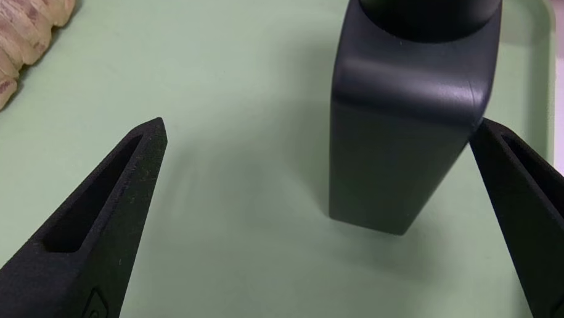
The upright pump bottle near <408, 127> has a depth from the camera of 9.3 centimetres.
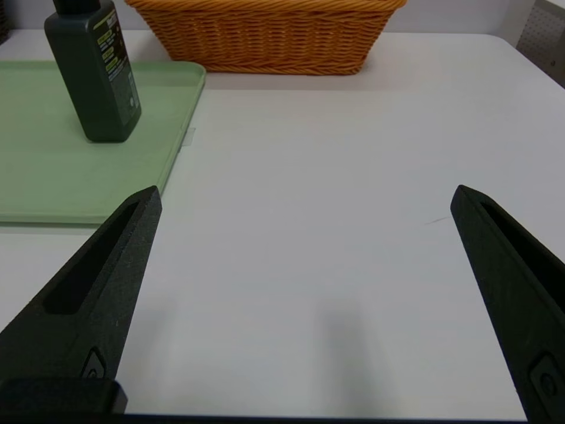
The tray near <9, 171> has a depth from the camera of 30.5 centimetres.
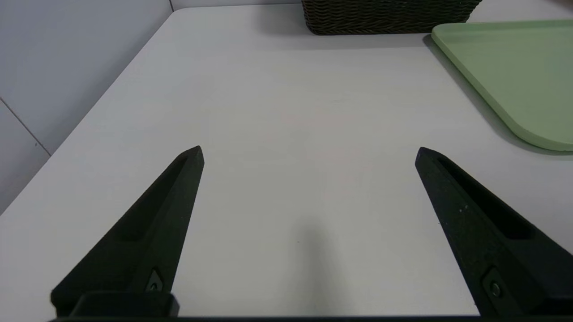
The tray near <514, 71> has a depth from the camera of 33.6 centimetres.
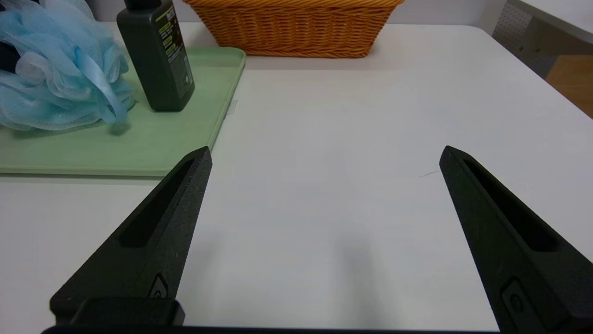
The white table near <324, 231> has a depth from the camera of 22.3 centimetres.
